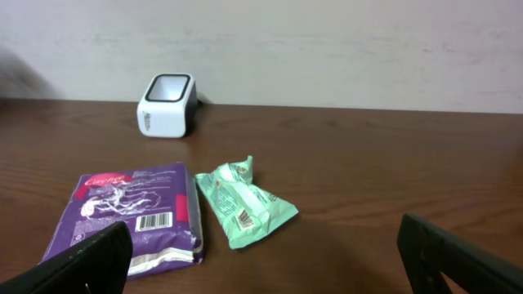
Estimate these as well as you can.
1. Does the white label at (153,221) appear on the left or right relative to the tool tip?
Left
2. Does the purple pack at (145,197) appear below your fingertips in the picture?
No
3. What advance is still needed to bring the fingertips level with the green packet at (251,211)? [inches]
About 6.2 inches
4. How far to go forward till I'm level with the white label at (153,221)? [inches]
About 4.7 inches
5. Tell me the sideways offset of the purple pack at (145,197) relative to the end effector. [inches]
Left: 4.5 inches
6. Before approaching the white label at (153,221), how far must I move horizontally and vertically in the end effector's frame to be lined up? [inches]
Left: 3.9 inches, down: 3.7 inches
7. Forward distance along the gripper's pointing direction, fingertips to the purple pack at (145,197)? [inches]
About 5.9 inches
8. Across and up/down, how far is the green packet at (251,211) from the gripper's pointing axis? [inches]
Left: 0.4 inches, down: 4.4 inches
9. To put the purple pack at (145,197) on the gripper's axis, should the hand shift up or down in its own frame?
Down
